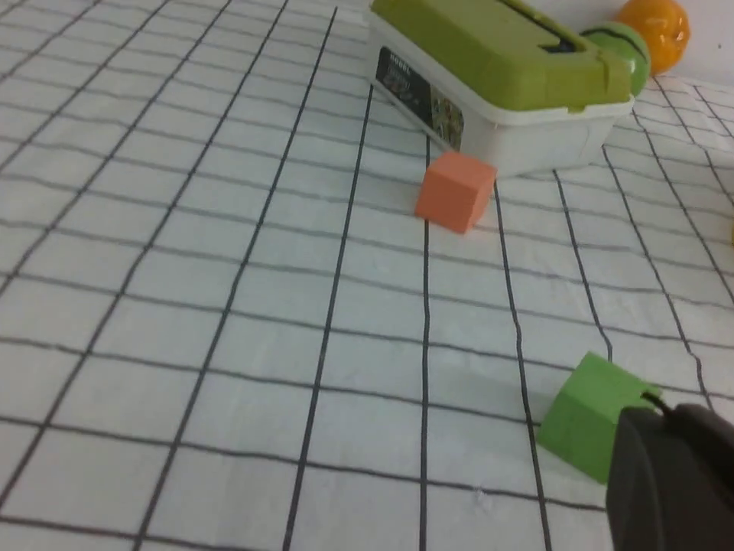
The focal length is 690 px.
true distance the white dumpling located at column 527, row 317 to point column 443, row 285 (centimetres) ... Not visible.
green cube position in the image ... column 588, row 413
